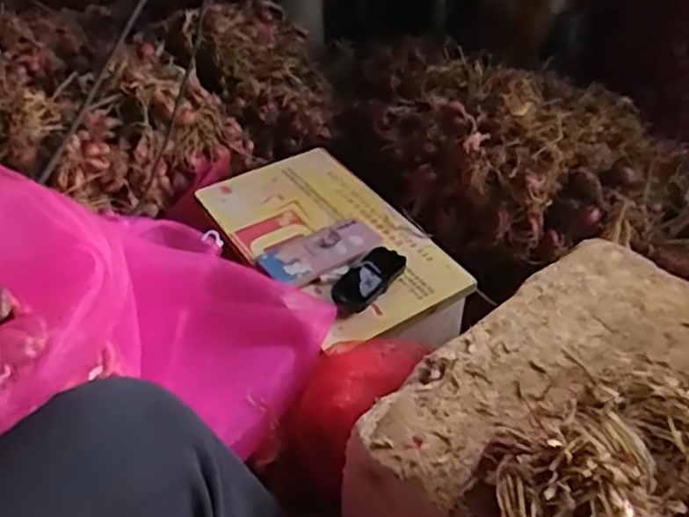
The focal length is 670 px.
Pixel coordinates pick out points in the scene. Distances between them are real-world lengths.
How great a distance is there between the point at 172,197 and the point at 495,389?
2.315 feet

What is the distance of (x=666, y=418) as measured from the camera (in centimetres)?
45.7

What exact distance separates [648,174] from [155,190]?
2.591ft

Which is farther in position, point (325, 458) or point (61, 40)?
point (61, 40)

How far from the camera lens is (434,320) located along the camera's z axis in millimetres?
910

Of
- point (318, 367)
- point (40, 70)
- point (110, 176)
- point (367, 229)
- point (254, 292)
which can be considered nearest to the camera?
point (318, 367)

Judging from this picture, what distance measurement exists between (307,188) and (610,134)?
53.6cm

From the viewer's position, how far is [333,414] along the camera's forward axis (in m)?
0.655

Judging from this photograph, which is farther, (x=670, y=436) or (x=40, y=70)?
(x=40, y=70)

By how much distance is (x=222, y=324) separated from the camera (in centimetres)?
83.3

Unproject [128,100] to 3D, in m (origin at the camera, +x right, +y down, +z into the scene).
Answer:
(-0.356, -0.261, 1.111)

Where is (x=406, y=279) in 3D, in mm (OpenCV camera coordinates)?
(82, 27, 894)

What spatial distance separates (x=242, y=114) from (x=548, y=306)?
0.751 metres

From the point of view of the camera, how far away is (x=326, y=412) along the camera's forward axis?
65.9 cm

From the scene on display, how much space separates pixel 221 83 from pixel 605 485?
1082mm

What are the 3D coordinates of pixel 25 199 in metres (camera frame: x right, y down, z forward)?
(-0.193, -0.036, 0.405)

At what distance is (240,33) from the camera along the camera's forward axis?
53.18 inches

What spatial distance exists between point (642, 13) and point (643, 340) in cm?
98.8

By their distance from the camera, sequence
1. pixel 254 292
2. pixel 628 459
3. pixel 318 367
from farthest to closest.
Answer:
pixel 254 292 > pixel 318 367 > pixel 628 459

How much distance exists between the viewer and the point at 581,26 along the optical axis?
1496 millimetres

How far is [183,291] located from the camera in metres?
0.829

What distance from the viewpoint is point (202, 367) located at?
0.810 m

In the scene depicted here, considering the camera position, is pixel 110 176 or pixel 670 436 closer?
pixel 670 436
